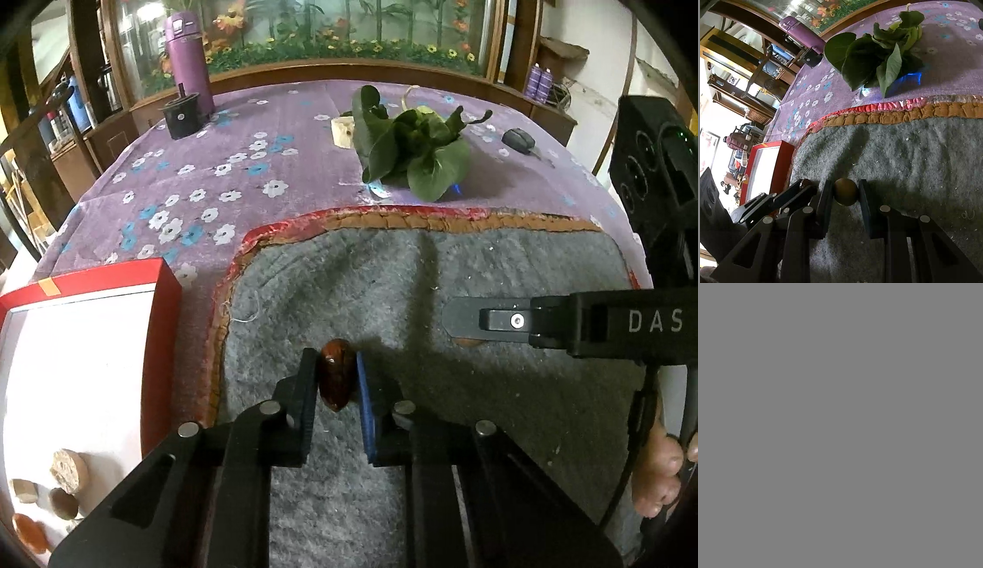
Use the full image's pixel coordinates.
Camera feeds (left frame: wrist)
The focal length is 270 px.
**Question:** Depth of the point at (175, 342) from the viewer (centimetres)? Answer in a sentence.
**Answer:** The range from the camera to the point at (175, 342) is 13.6 centimetres.

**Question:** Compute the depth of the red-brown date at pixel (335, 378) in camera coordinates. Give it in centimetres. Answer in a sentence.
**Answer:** Measured from the camera, the red-brown date at pixel (335, 378) is 11.2 centimetres away.

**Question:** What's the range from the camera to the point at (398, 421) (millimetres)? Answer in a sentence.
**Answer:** The point at (398, 421) appears at a camera distance of 74 millimetres.

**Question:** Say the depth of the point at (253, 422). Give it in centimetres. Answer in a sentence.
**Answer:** The estimated depth of the point at (253, 422) from the camera is 7.1 centimetres.

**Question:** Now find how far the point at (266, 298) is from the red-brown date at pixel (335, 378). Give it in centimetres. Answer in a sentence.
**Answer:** The distance from the red-brown date at pixel (335, 378) to the point at (266, 298) is 5.9 centimetres.

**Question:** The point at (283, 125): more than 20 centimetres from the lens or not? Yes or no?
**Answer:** Yes

